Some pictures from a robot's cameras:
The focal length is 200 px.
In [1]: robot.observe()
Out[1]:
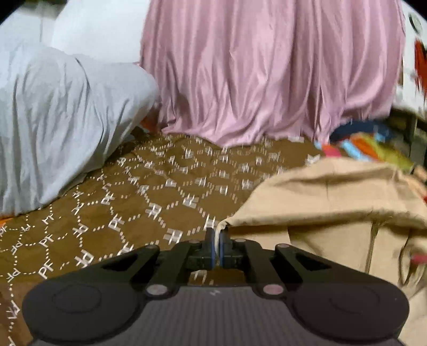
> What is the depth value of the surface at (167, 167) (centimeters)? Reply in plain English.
Roughly 51.6cm from the viewpoint.
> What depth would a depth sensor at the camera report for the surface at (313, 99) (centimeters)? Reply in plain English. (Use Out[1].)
Looks like 96.5cm.
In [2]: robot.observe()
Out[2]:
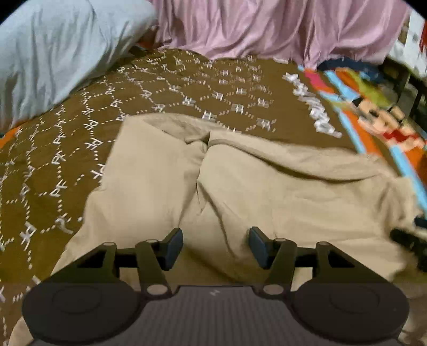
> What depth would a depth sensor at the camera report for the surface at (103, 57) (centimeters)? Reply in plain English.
I'd say 44.1cm.
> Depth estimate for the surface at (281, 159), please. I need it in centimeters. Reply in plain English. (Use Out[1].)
I'd say 60.0cm.
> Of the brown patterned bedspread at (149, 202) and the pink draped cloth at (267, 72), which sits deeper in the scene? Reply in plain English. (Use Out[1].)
The pink draped cloth is the farther one.
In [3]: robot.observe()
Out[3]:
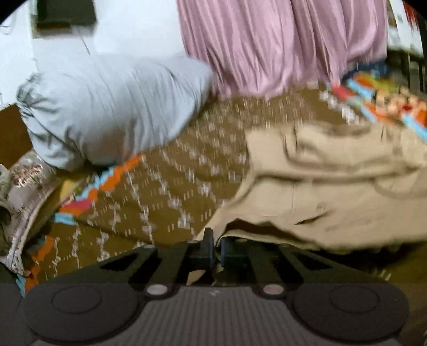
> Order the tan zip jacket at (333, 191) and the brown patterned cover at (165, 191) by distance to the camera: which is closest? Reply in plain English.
The nearer one is the tan zip jacket.
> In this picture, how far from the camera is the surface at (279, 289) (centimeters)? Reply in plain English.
It's roughly 5.7cm from the lens.
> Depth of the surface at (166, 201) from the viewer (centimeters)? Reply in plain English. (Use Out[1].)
Depth: 37.2cm.
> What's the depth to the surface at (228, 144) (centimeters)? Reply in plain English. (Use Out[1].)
I'd estimate 68.3cm.
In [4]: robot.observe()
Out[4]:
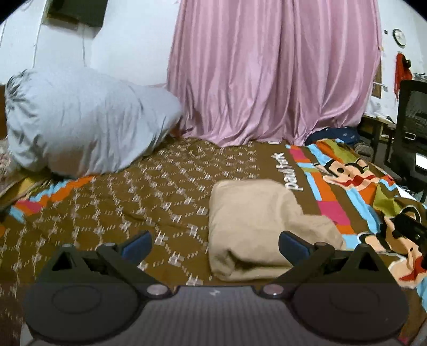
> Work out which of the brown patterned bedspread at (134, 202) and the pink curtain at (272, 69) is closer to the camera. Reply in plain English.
It's the brown patterned bedspread.
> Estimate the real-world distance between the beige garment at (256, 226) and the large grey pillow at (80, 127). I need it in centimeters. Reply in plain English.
68.7cm or so.
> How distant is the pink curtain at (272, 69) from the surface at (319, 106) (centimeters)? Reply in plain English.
Roughly 48.0cm.
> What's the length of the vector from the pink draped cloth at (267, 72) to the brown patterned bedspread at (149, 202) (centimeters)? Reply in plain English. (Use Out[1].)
Roughly 74.2cm.
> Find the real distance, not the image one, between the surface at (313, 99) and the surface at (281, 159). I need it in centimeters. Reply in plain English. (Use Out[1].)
I get 65.4cm.
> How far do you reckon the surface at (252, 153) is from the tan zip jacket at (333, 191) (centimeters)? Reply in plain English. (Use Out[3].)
Around 20.8cm.
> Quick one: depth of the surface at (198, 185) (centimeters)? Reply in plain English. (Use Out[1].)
Its depth is about 43.3cm.
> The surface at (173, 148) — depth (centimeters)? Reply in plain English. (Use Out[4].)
The camera is 105.5cm from the surface at (173, 148).
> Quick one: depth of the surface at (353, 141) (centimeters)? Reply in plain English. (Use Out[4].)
It's 116.4cm away.
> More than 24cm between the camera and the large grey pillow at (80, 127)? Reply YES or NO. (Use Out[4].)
YES
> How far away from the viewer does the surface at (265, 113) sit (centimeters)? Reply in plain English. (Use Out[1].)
That's 81.5cm.
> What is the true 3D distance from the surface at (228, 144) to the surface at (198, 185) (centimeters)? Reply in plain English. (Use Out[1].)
The distance is about 29.9cm.
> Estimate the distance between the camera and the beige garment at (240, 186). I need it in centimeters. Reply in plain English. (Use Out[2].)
18.0cm, roughly.
